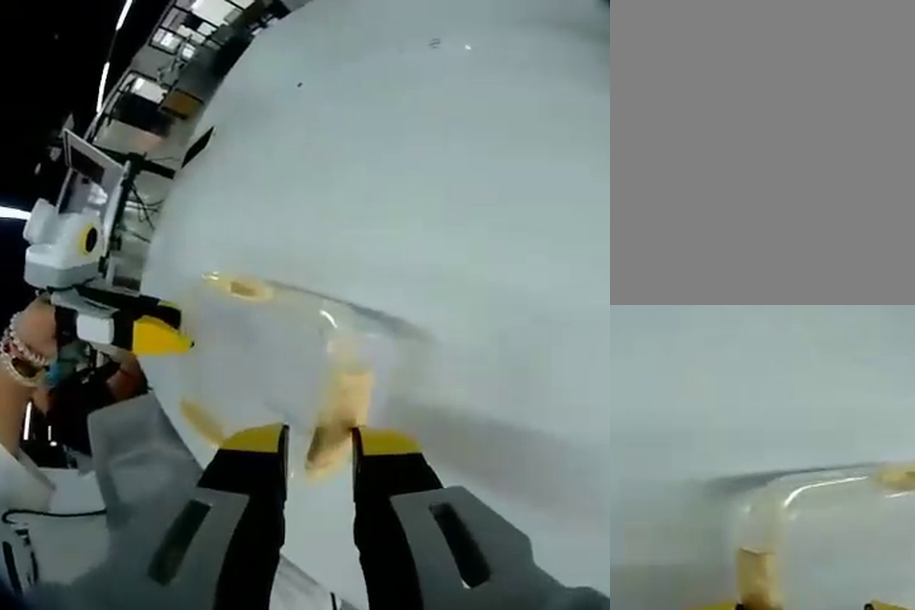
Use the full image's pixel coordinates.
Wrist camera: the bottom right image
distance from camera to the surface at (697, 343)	18 cm
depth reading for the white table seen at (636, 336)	17 cm
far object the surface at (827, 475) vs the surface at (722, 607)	the surface at (827, 475)
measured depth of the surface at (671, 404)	17 cm
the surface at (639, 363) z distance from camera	17 cm
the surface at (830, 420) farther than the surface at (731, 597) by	4 cm
